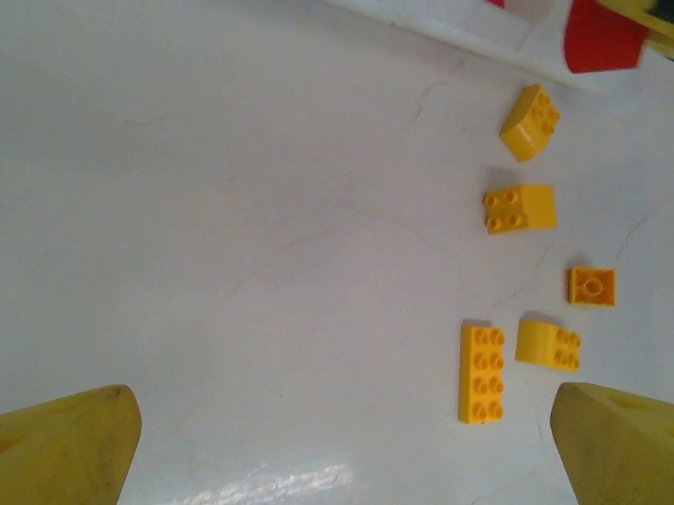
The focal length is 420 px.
Prompt: Looking at this frame, how far are the fingertips from the yellow legos located at column 482, row 372?
A. 10.2 centimetres
B. 21.2 centimetres
Response: B. 21.2 centimetres

